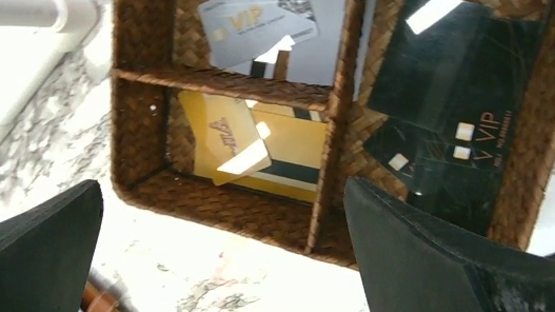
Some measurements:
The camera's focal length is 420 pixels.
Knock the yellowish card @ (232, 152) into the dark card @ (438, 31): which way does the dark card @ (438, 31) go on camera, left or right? right
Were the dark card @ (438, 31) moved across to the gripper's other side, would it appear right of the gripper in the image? no
